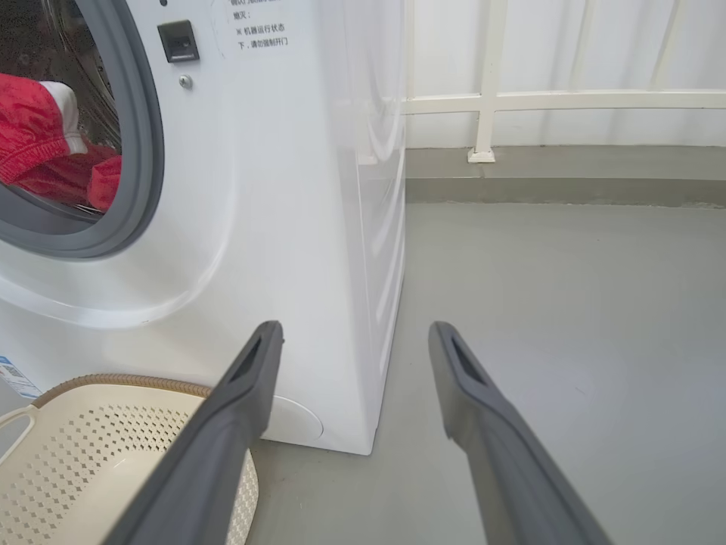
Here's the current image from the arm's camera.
Distance of the washing machine near (283, 189) from the lens (centimetres)? Leave out the unit.
25.7

Where along the depth axis is point (38, 311), counting from the camera (centimetres)? Leave out the unit.
40.1

Work out how far point (277, 157) is from the washing machine near (283, 189). Report lengths in centimetres. Leave out the unit.
2.2

